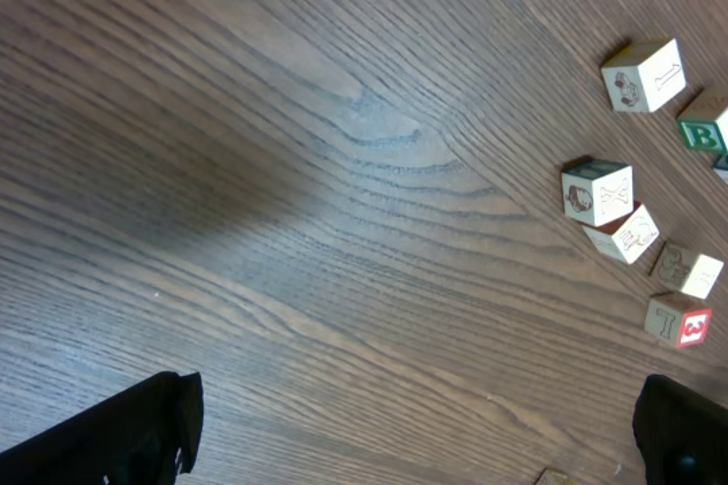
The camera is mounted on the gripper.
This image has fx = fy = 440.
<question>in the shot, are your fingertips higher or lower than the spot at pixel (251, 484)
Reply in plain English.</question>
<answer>The fingertips are higher in the shot.</answer>
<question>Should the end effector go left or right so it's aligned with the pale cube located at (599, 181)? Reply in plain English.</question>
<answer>Compared with the jaws, the pale cube located at (599, 181) is off to the right.</answer>
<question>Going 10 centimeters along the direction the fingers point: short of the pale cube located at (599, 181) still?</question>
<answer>Yes.</answer>
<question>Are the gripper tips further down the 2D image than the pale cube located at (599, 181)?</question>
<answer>Yes.</answer>
